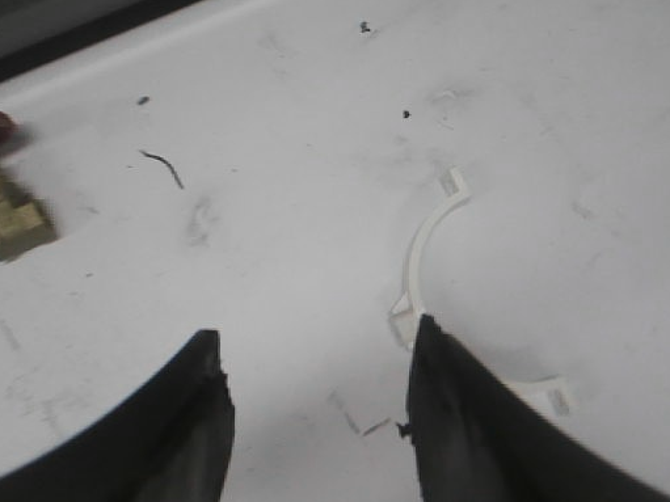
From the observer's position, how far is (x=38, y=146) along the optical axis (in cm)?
37.5

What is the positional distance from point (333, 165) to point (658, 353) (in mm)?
214

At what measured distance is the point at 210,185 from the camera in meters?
0.378

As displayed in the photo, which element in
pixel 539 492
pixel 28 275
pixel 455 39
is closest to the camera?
pixel 539 492

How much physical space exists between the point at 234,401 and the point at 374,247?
11.7 cm

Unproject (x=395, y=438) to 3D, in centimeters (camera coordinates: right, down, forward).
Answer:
(3.2, 10.0, 35.0)

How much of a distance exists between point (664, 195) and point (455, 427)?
354mm

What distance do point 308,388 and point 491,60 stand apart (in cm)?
23.5

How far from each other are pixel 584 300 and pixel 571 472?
32.1 centimetres

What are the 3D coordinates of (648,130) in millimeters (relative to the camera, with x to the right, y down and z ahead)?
(196, -76, 406)

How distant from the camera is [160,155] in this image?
380mm

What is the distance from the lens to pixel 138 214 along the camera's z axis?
14.57 inches

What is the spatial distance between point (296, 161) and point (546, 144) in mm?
155

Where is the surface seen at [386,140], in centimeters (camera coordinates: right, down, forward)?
(3.1, -6.8, 39.2)

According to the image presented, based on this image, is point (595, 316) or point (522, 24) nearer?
point (595, 316)

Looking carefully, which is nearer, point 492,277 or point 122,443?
point 122,443

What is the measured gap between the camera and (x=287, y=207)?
1.240 feet

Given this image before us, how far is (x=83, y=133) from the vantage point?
1.243ft

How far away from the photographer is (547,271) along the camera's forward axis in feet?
1.239

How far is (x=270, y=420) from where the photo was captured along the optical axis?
13.69 inches

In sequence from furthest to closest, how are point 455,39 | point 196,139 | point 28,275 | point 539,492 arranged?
point 455,39 → point 196,139 → point 28,275 → point 539,492

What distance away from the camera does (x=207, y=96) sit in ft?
1.284

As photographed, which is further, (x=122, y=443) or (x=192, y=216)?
(x=192, y=216)
